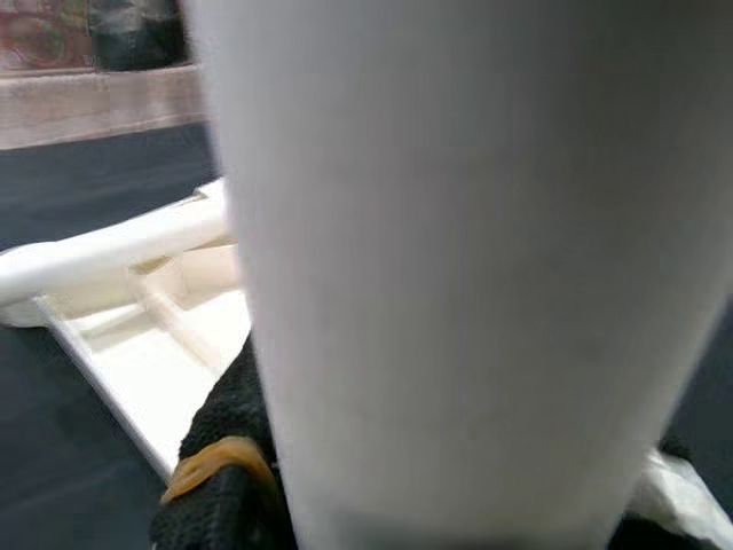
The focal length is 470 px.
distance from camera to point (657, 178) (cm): 6.0
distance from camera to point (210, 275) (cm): 29.5
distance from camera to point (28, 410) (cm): 23.1
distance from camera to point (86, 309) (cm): 26.8
